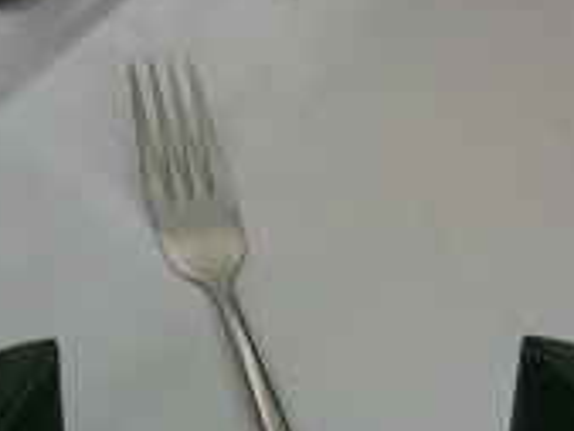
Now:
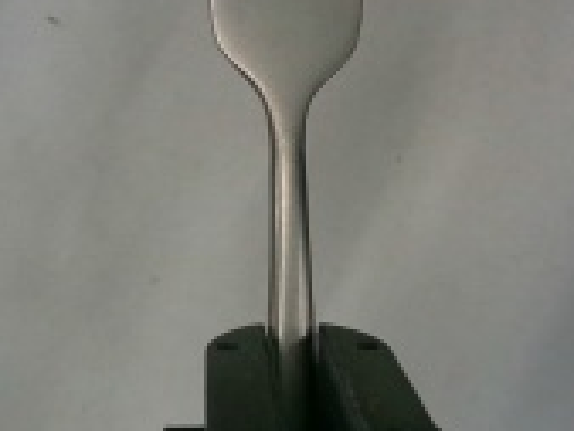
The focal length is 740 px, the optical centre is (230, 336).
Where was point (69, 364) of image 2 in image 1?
[272, 232]
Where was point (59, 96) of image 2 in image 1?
[292, 45]
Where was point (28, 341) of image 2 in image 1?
[242, 208]
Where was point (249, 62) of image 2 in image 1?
moved
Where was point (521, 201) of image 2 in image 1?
out of view
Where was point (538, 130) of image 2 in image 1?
out of view
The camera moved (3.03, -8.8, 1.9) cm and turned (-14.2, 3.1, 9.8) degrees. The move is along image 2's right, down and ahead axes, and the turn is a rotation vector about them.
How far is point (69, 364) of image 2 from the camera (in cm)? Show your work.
In image 1: (272, 232)
Lens distortion: small
With the camera's turn undone = (272, 232) rotated by (14.2, -3.1, -9.8) degrees = (197, 32)
Parallax in y = 32 - 364 = -332 px
Pixels from centre = 32 - 336 = -304 px
Depth = (focal length * move down - pixels from centre * move ahead) / parallax = (740 * (-8.8) - (-304) * 1.9) / (-332) = (-6512 - (-577.6)) / (-332) = -5934.4 / (-332) = 17.9 cm
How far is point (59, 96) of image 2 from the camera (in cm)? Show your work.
In image 1: (292, 45)
Lens distortion: small
With the camera's turn undone = (292, 45) rotated by (14.2, -3.1, -9.8) degrees = (183, -198)
Parallax in y = -198 - 96 = -294 px
Pixels from centre = -198 - 336 = -534 px
Depth = (focal length * move down - pixels from centre * move ahead) / parallax = (740 * (-8.8) - (-534) * 1.9) / (-294) = (-6512 - (-1014.6)) / (-294) = -5497.4 / (-294) = 18.7 cm
